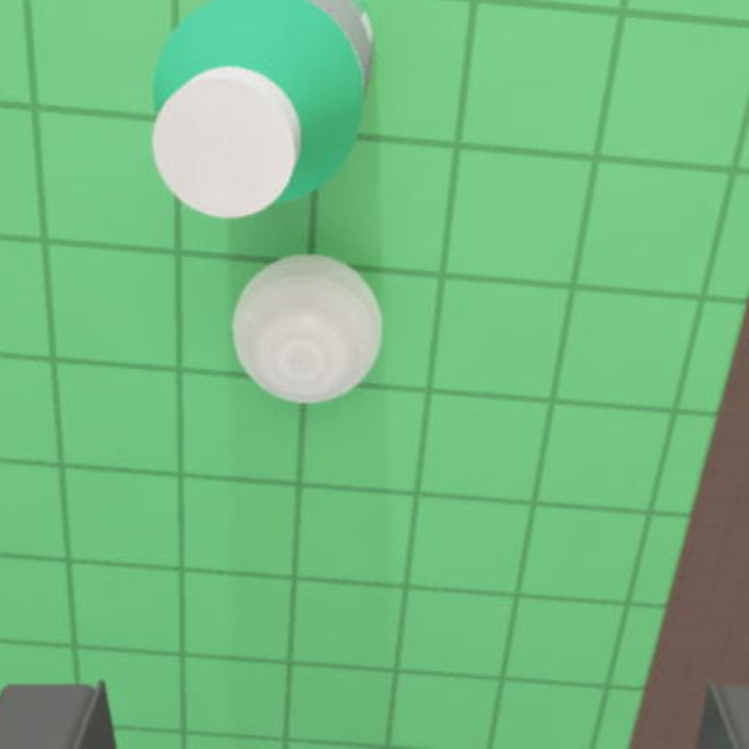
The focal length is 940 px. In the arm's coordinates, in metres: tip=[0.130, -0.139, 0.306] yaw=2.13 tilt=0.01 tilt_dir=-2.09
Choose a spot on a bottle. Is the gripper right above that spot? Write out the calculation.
Bottle: at (245, 104)
Where the gripper would land: (408, 190)
Offset right in the picture: about -0.034 m
Offset up in the picture: about 0.065 m
Picture right, in the arm's axes = (cos(yaw), sin(yaw)) = (cos(2.13), sin(2.13)) = (-0.531, 0.848)
Picture up, in the arm's axes = (-sin(yaw), cos(yaw)) = (-0.848, -0.531)
Move = offset right * picture right + offset up * picture up = -0.034 * (-0.531, 0.848) + 0.065 * (-0.848, -0.531) = (-0.037, -0.063) m
Goal = tip + move = (0.130, -0.139) + (-0.037, -0.063) = (0.093, -0.202) m
Distance to move = sqrt((-0.037)^2 + (-0.063)^2) = 0.073 m
Lined up (within 0.02 m)? 0.073 >= 0.02, so no
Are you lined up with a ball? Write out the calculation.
Ball: at (306, 327)
Where the gripper would land: (408, 190)
Offset right in the picture: about -0.036 m
Offset up in the picture: about -0.034 m
Picture right, in the arm's axes = (cos(yaw), sin(yaw)) = (cos(2.13), sin(2.13)) = (-0.531, 0.848)
Picture up, in the arm's axes = (-sin(yaw), cos(yaw)) = (-0.848, -0.531)
Move = offset right * picture right + offset up * picture up = -0.036 * (-0.531, 0.848) + (-0.034) * (-0.848, -0.531) = (0.048, -0.012) m
Goal = tip + move = (0.130, -0.139) + (0.048, -0.012) = (0.178, -0.151) m
Distance to move = sqrt(0.048^2 + (-0.012)^2) = 0.049 m
Lined up (within 0.02 m)? 0.049 >= 0.02, so no
